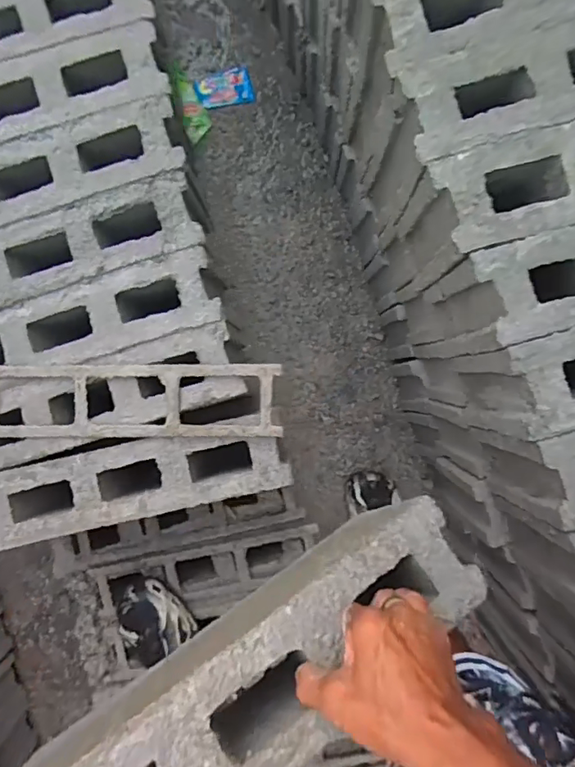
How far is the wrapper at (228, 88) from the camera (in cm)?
111.4
